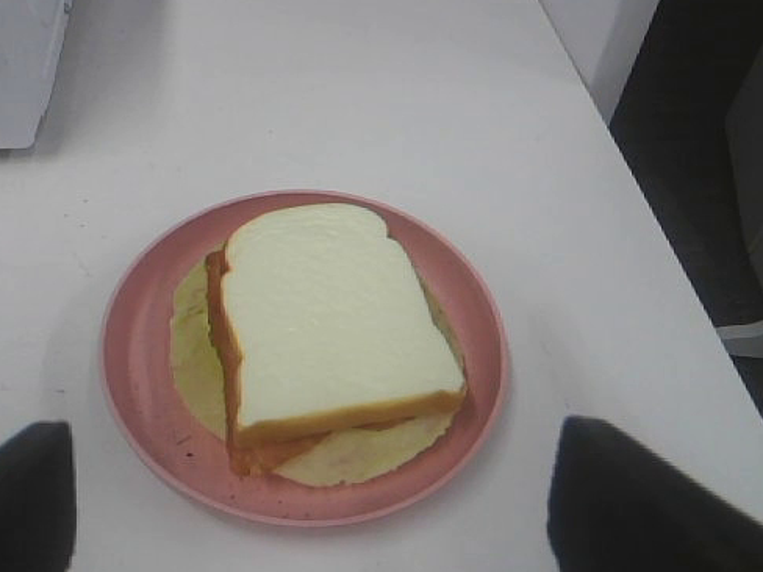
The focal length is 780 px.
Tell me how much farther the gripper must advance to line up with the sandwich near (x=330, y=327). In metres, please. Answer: 0.238
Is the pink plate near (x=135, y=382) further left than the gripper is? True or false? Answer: True
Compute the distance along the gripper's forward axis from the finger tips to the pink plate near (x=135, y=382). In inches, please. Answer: 9.9
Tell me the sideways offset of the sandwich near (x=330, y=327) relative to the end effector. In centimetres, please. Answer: 1.3 to the right
